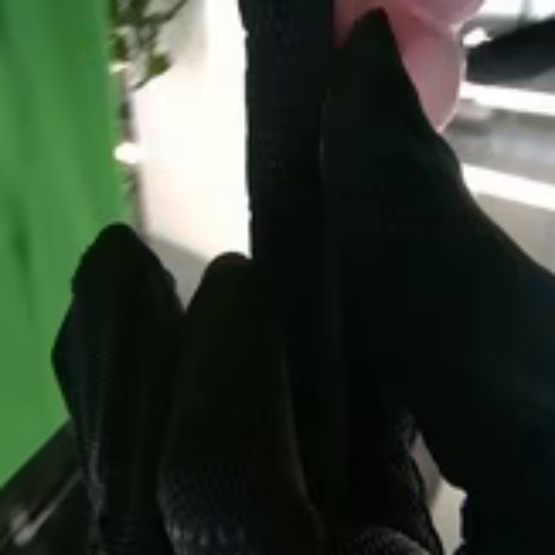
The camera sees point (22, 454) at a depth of 1.24 m.
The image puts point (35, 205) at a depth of 1.16 m.
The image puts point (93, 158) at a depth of 1.31 m.
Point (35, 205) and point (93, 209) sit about 0.21 m from each other.
